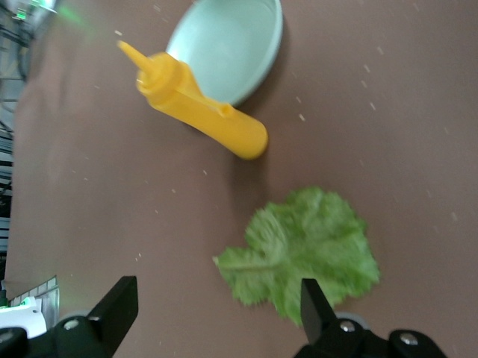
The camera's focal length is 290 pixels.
Q: After mirroring the image left-to-right, would the yellow squeeze bottle at pixel x=166, y=82 sit to the right or left of the green lettuce leaf?
A: right
Q: To find the green lettuce leaf in the image after spotting the yellow squeeze bottle at pixel x=166, y=82, should I look left or right?
A: right
